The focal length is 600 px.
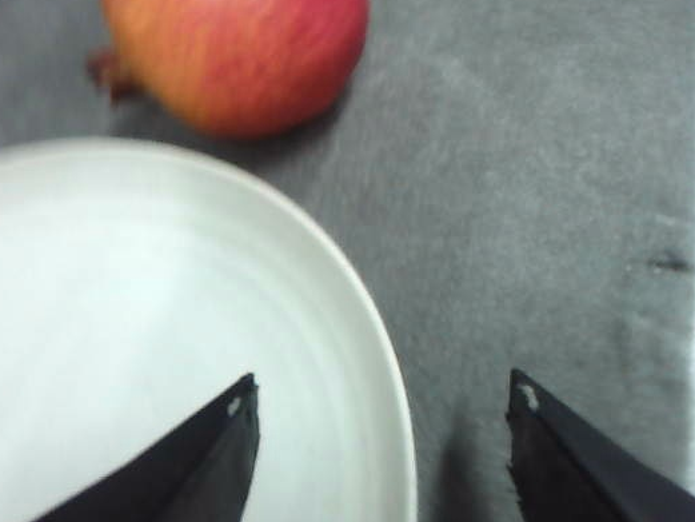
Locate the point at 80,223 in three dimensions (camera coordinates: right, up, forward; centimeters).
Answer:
(-8.9, 1.3, 21.0)

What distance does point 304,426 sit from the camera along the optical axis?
159 mm

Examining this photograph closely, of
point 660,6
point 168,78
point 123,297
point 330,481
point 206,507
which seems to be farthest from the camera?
point 660,6

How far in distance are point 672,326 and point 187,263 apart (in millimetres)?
143

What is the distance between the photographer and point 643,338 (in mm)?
158

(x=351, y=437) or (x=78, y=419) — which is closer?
(x=351, y=437)

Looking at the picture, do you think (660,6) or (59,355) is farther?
(660,6)

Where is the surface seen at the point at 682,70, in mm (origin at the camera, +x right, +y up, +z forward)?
(114, 65, 199)

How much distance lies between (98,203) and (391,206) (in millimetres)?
99

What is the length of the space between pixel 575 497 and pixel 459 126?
143 mm

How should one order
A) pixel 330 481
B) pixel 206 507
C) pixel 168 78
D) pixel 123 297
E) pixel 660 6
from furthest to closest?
1. pixel 660 6
2. pixel 123 297
3. pixel 168 78
4. pixel 330 481
5. pixel 206 507

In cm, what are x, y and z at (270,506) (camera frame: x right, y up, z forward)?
(-1.9, -6.0, 15.2)

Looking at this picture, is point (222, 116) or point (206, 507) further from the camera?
point (222, 116)

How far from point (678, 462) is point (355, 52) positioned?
14.5 cm

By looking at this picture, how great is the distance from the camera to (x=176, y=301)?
190mm

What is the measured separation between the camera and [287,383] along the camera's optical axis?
0.546 feet

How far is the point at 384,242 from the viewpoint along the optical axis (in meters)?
0.187

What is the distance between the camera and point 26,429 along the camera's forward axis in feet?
0.579

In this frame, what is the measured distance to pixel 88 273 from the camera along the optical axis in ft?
0.658

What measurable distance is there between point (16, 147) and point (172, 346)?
11.6 cm

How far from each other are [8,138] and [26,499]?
0.142m

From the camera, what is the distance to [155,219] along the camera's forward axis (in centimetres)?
20.5

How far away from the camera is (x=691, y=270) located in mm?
164
